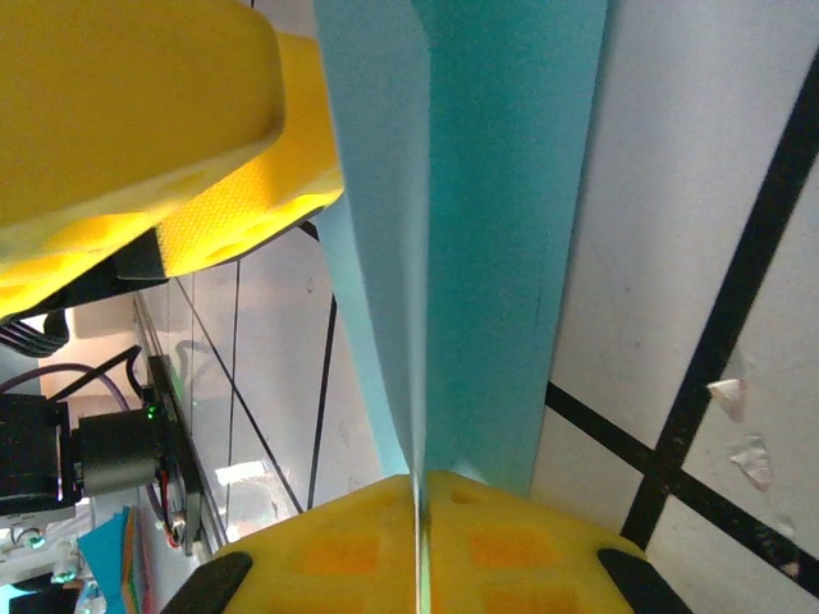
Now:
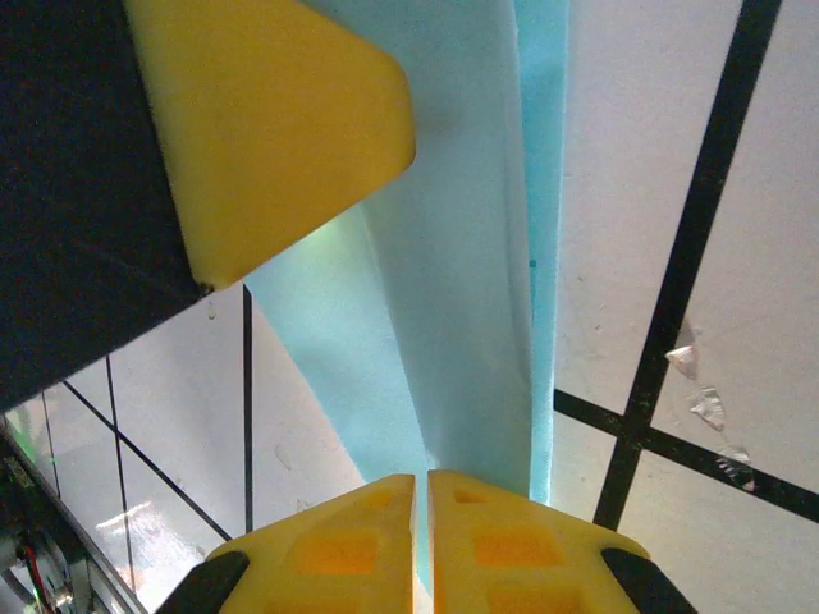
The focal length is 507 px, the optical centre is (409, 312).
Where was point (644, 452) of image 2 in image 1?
[671, 498]
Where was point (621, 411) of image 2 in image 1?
[652, 445]
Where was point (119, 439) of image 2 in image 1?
[234, 392]
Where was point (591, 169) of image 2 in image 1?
[653, 165]
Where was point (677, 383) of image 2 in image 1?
[718, 422]
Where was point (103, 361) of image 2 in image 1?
[232, 322]
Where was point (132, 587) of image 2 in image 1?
[225, 528]
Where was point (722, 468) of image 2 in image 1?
[760, 538]
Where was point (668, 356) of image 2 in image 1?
[711, 388]
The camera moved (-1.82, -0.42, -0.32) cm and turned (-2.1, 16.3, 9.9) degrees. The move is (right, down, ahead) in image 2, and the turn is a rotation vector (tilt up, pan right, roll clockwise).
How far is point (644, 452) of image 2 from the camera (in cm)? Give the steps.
In image 1: (671, 498)
Lens distortion: small
With the camera's turn undone = (671, 498) rotated by (2.1, -16.3, -9.9) degrees = (529, 429)
Parallax in x = 529 − 644 = -115 px
Pixels from centre = 529 − 409 = 120 px
Depth = (focal length × move right − pixels from centre × move ahead) / parallax = (507 × (-1.82) − 120 × (-0.32)) / (-115) = (-922.74 − (-38.4)) / (-115) = -884.34 / (-115) = 7.7 cm
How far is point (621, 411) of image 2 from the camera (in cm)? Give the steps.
In image 1: (652, 445)
Lens distortion: small
With the camera's turn undone = (652, 445) rotated by (2.1, -16.3, -9.9) degrees = (507, 387)
Parallax in x = 507 − 621 = -114 px
Pixels from centre = 507 − 409 = 98 px
Depth = (focal length × move right − pixels from centre × move ahead) / parallax = (507 × (-1.82) − 98 × (-0.32)) / (-114) = (-922.74 − (-31.36)) / (-114) = -891.38 / (-114) = 7.8 cm
